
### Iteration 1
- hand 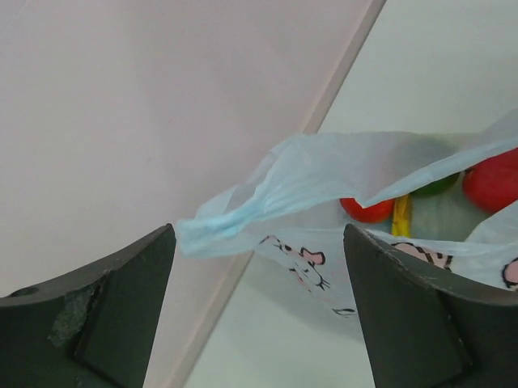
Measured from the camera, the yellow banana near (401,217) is 37.6 centimeters away.
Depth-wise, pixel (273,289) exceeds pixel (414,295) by 37.0 centimeters.
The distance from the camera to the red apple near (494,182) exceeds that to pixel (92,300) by 25.8 centimeters.

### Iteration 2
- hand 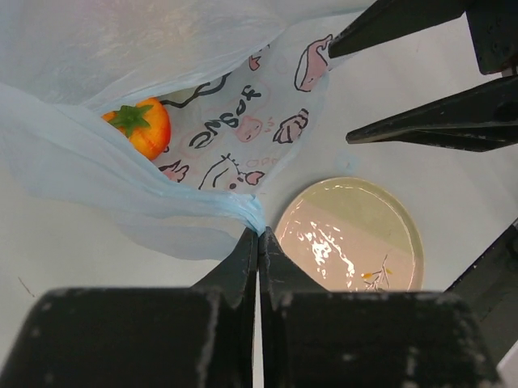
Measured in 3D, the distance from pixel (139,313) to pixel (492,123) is 15.4 centimeters.
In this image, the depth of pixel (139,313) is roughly 3.2 centimeters.
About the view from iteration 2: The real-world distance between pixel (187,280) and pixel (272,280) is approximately 29.0 centimeters.

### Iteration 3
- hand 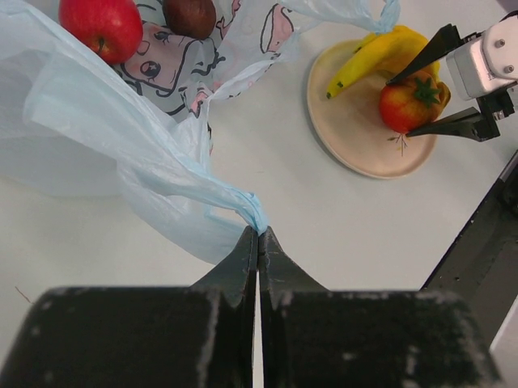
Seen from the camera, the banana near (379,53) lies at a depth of 39.3 centimeters.
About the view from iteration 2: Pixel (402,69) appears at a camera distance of 47.3 centimeters.
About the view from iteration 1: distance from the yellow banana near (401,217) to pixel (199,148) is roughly 25.7 centimeters
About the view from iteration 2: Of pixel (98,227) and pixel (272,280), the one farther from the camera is pixel (98,227).
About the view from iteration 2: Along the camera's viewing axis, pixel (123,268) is 33.6 centimeters out.
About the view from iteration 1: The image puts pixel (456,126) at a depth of 42.6 centimeters.
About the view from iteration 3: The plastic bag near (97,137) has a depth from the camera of 17.5 centimeters.
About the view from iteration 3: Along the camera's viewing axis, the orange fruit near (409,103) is 39.3 centimeters out.
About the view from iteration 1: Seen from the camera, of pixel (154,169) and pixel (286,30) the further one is pixel (286,30).
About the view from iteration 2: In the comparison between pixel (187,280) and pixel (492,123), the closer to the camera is pixel (492,123).
